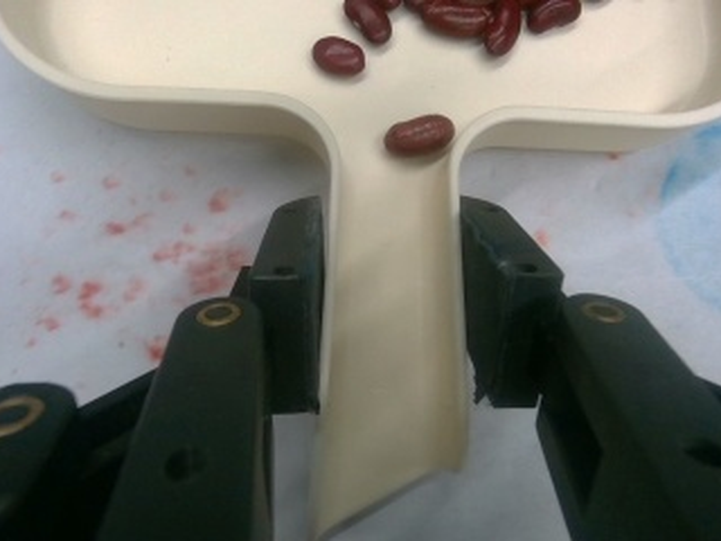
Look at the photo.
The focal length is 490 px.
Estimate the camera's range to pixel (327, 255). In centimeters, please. It's about 8.8 cm away.
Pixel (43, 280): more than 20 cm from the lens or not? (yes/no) no
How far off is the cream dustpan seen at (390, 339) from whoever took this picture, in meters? That's 0.098 m.
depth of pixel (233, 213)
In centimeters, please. I'd say 11.4 cm.
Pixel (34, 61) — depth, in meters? I'd estimate 0.088 m.
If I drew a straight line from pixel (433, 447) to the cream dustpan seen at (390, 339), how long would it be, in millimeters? I'd say 23 mm.
